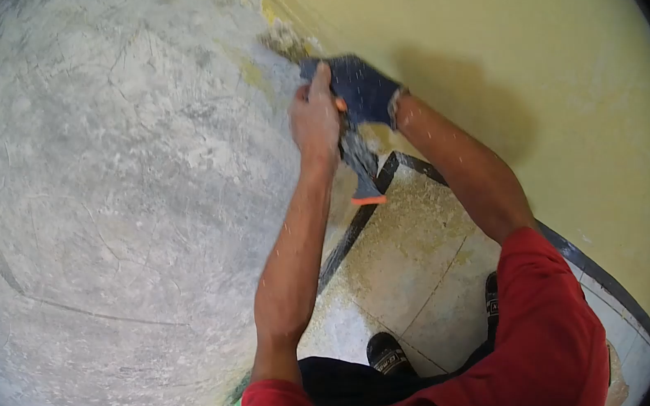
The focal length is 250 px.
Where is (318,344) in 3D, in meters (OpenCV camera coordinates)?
(-0.016, 0.462, 0.733)

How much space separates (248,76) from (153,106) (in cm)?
14.6

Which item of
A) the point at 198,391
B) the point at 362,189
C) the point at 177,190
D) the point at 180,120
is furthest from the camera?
the point at 198,391

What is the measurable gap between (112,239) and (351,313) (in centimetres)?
65.6

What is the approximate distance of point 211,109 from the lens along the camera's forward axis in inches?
12.29

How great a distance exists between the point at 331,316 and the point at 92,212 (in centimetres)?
70.5

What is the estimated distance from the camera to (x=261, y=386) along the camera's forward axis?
209 mm

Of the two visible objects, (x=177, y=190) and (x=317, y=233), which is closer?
(x=317, y=233)

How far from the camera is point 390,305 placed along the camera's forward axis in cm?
66.6

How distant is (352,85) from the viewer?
269 millimetres

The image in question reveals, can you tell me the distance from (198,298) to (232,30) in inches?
18.94

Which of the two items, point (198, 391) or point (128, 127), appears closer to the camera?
point (128, 127)

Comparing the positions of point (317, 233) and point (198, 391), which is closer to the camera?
point (317, 233)

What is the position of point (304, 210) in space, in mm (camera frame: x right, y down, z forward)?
(-23, 8, 278)

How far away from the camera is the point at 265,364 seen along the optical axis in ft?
0.774

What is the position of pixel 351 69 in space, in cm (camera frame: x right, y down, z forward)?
(3.3, -15.9, 27.0)

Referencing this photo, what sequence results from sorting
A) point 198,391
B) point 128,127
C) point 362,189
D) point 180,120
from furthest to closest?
point 198,391
point 362,189
point 180,120
point 128,127

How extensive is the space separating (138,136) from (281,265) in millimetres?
250

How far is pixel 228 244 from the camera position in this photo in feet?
1.429

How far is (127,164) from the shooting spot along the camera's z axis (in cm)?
25.3

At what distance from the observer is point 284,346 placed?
10.43 inches

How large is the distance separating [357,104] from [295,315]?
265 millimetres

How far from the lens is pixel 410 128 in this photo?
280 millimetres
